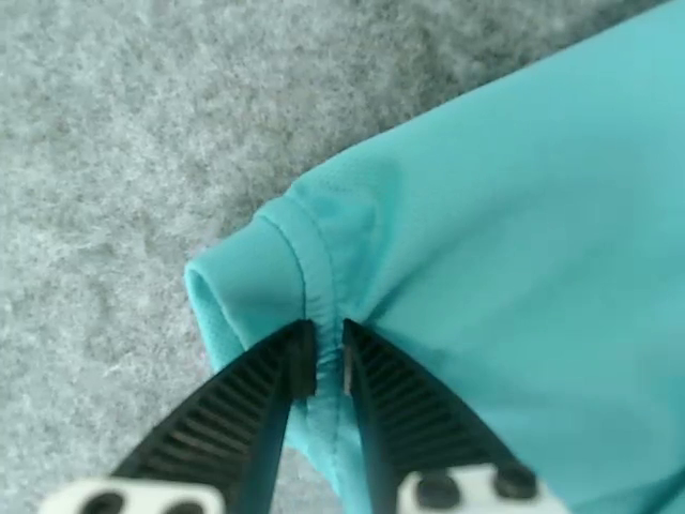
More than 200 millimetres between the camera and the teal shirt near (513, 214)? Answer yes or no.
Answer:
no
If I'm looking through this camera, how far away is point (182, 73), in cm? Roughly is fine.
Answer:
around 11 centimetres
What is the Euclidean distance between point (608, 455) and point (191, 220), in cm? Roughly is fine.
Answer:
around 13 centimetres
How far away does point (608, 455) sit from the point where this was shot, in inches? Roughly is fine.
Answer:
around 5 inches
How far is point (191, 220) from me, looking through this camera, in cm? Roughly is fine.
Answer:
around 12 centimetres
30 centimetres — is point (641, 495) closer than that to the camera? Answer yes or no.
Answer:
yes
